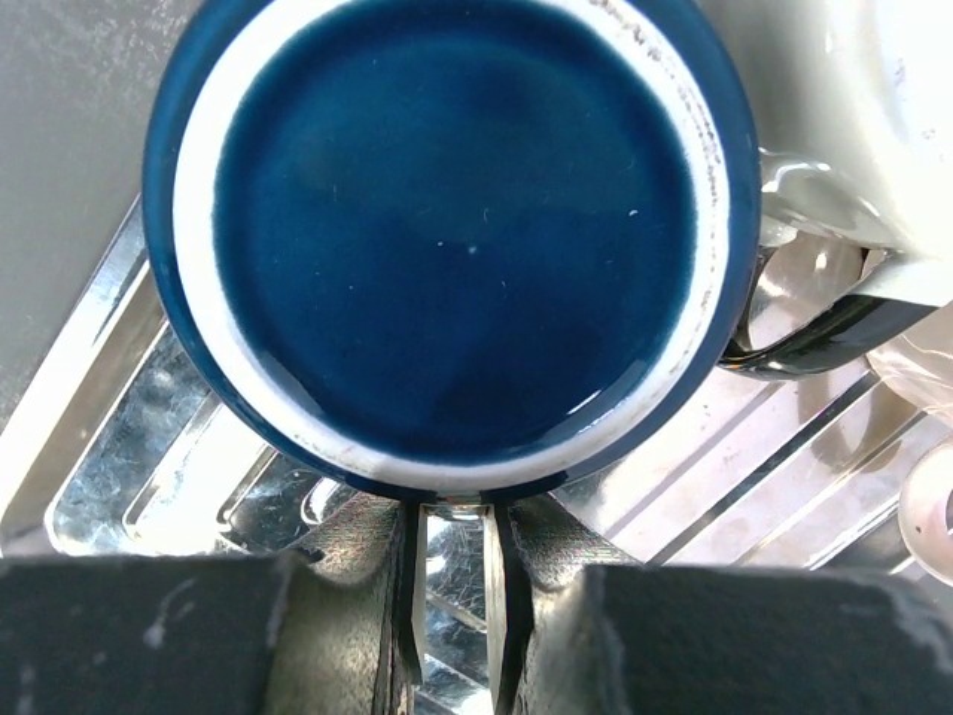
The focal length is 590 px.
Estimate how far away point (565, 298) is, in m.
0.077
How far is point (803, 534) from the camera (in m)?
0.197
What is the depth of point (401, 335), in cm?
8.0
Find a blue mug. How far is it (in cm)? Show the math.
Location: (451, 230)
Edges: (149, 250), (755, 250)
Apparent size = 755 - 149 = 606 px
Physical size ≈ 7.7 cm
Distance from the camera = focal length × physical size / apparent size = 590 × 7.7 / 606 = 7.5 cm
